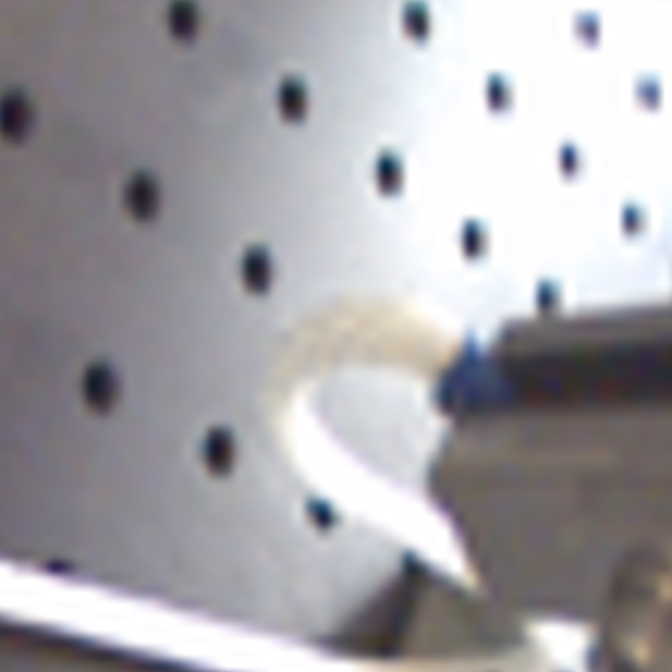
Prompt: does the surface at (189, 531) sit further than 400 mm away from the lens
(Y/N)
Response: N.

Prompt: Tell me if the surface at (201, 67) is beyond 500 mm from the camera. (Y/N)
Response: N.

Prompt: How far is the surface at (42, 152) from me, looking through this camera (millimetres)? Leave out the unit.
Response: 194

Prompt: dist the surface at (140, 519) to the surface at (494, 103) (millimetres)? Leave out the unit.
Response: 110

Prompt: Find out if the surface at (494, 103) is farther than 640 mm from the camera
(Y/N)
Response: N.

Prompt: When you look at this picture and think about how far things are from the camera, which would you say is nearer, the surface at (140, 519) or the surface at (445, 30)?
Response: surface at (140, 519)

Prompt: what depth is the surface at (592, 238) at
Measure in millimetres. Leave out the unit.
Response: 283

